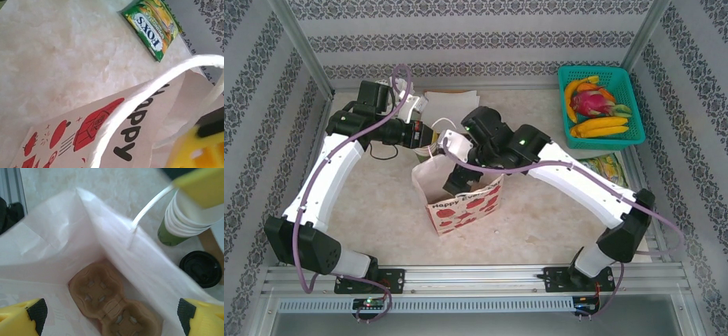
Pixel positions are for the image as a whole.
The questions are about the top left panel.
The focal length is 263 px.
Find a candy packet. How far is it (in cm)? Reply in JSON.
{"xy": [153, 22], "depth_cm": 59.1}
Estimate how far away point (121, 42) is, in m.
0.56
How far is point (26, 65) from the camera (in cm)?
41.8
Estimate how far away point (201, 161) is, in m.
0.14
